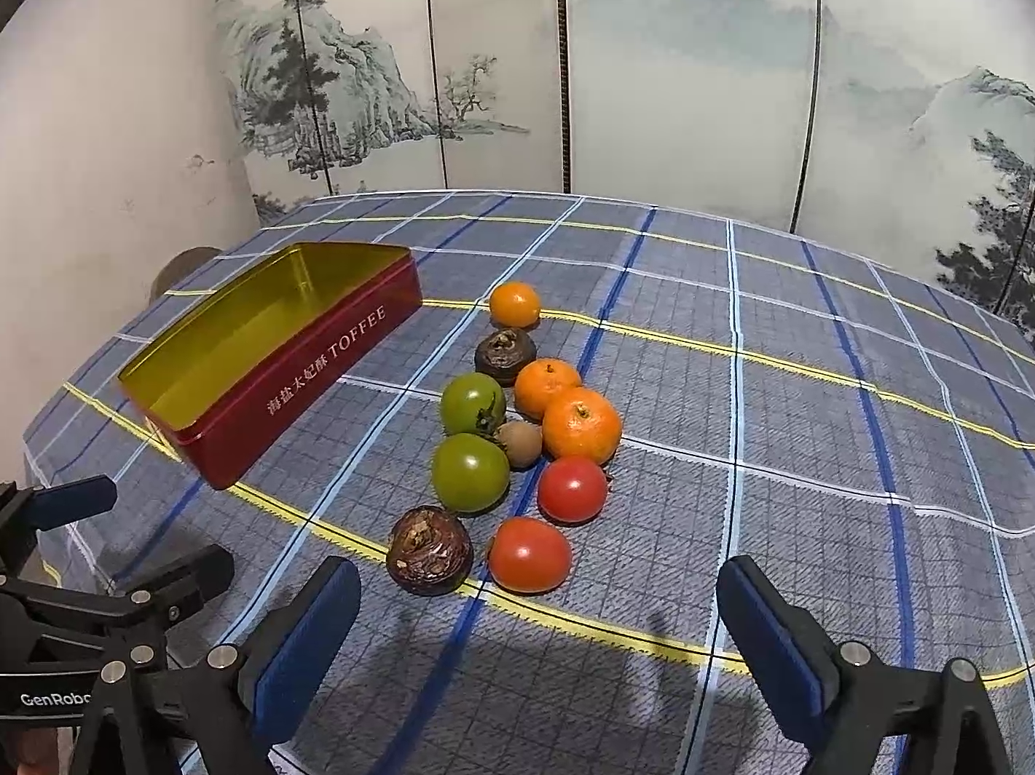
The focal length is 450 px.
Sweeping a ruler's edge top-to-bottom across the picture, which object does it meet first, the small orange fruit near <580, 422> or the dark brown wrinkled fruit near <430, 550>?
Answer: the small orange fruit
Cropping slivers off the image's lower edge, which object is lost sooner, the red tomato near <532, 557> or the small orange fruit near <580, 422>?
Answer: the red tomato
